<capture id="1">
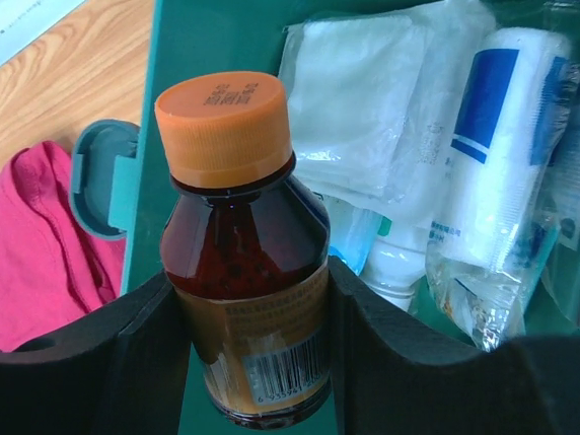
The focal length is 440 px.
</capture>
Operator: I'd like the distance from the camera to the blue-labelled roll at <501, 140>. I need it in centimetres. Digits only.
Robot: 15.1
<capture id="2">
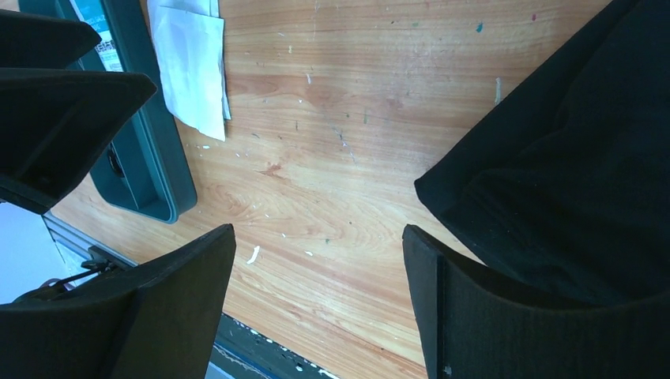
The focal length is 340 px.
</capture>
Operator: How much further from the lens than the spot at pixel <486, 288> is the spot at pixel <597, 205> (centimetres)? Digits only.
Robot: 4.4
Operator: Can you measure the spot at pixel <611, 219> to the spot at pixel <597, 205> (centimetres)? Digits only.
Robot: 0.6
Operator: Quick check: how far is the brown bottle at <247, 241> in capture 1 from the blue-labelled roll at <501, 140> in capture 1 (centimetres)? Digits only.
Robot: 10.3
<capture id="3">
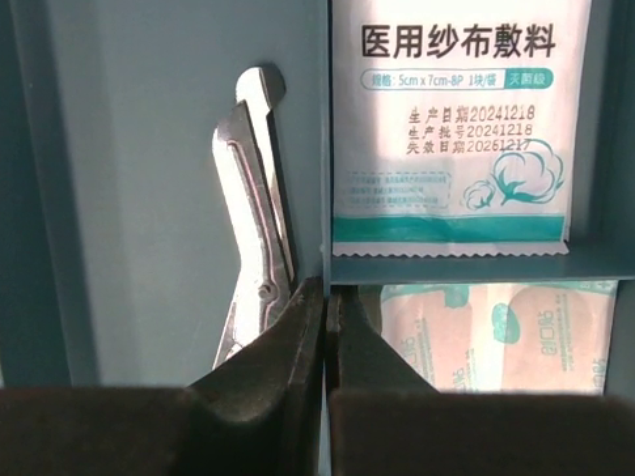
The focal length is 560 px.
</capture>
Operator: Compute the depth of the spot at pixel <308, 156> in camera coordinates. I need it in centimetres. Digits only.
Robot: 14.5
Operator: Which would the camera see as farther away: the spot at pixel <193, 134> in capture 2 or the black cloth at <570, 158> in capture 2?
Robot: spot at pixel <193, 134> in capture 2
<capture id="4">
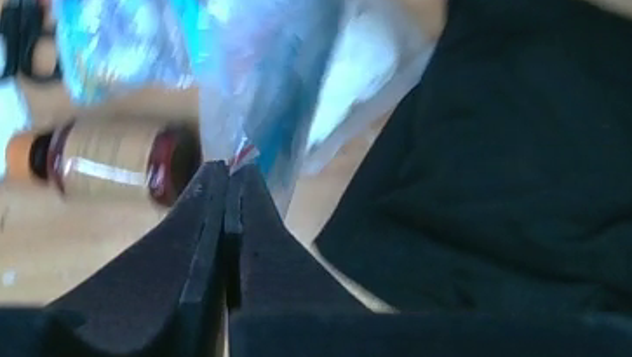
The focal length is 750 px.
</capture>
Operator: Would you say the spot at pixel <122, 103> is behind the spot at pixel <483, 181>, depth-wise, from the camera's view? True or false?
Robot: True
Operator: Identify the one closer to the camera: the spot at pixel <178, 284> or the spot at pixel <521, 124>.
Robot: spot at pixel <178, 284>
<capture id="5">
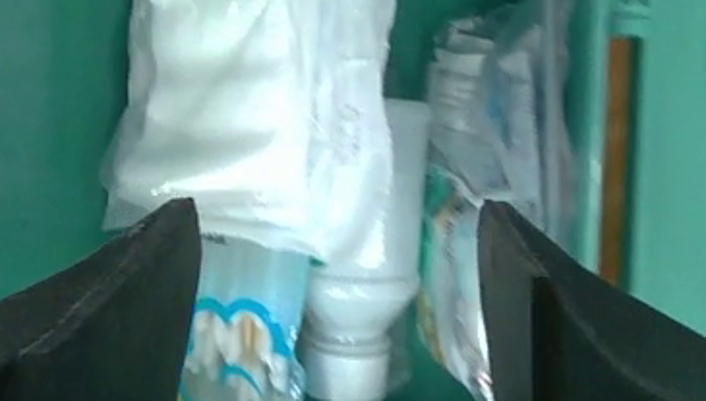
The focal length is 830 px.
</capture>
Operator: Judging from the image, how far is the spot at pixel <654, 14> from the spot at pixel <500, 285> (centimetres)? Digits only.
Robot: 8.5
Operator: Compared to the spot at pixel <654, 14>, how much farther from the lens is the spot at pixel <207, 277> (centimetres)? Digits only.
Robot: 9.9
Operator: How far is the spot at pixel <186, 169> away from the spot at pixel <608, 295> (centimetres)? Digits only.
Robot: 17.6
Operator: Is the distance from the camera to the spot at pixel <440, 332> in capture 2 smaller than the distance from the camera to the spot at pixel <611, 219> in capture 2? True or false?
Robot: True
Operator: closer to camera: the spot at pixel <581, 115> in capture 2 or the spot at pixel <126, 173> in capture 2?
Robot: spot at pixel <581, 115> in capture 2
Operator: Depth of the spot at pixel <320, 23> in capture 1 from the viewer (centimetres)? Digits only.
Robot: 21.0
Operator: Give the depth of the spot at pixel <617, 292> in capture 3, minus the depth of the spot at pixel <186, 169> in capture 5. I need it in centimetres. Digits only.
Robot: -11.0
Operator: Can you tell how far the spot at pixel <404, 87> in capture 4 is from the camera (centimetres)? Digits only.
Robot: 36.1
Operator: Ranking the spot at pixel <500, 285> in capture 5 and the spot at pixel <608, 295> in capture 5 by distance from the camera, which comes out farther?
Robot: spot at pixel <500, 285> in capture 5
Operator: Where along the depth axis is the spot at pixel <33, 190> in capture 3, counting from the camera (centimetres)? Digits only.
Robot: 14.2
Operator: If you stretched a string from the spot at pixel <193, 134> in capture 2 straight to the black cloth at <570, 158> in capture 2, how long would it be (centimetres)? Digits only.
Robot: 26.8
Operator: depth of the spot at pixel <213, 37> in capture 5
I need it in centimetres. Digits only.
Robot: 25.6
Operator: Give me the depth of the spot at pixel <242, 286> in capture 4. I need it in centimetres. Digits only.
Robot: 8.8
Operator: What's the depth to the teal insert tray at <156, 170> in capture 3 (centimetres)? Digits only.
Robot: 14.7
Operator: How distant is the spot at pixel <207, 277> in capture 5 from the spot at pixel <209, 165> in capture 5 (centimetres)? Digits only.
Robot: 4.4
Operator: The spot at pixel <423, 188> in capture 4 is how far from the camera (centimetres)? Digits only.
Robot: 34.1
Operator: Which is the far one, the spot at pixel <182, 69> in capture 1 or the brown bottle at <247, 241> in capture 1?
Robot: spot at pixel <182, 69> in capture 1
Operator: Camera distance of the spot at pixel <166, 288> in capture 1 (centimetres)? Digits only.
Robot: 10.9
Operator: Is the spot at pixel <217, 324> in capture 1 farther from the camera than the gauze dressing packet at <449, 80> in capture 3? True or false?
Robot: False
